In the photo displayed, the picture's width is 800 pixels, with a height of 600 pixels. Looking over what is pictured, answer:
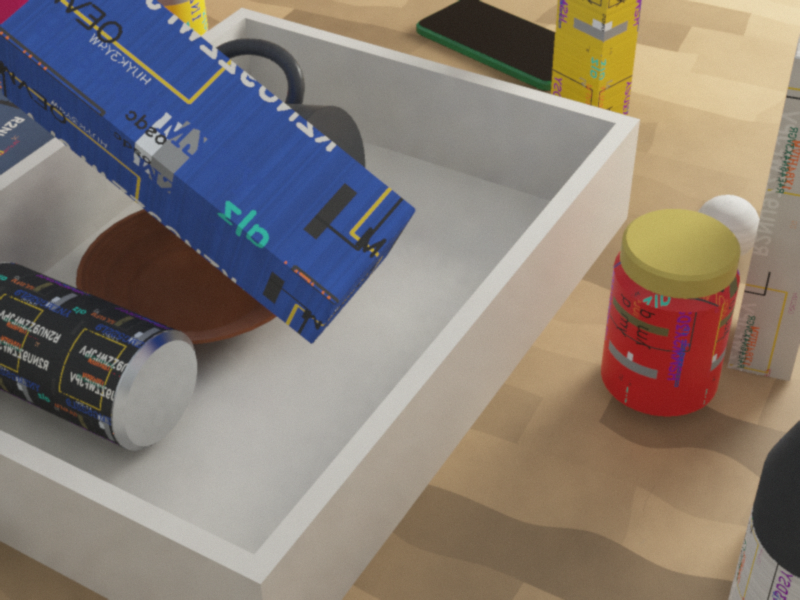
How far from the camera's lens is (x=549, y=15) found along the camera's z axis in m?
1.027

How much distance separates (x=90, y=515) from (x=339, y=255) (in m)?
0.166

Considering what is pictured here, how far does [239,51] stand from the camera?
2.400 ft

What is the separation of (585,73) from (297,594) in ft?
1.510

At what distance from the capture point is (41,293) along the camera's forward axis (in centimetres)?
65.6

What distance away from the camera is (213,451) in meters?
0.658

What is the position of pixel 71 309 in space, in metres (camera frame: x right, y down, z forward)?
(-0.169, 0.005, 0.645)

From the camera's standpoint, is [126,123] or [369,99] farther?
[369,99]

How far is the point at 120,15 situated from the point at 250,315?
0.637 ft

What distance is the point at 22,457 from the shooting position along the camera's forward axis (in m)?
0.559

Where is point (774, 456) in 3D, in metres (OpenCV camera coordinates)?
(0.137, 0.057, 0.458)

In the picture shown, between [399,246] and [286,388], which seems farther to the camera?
[399,246]

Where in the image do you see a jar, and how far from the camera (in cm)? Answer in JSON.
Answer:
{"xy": [670, 311], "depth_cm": 62.2}

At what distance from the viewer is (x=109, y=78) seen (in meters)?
0.604

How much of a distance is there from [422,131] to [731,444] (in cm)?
31.1

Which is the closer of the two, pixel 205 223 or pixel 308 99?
pixel 205 223

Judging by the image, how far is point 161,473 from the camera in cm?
64.6

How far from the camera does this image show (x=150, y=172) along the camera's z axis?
2.008 ft

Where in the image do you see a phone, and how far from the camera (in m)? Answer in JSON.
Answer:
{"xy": [494, 40], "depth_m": 0.980}
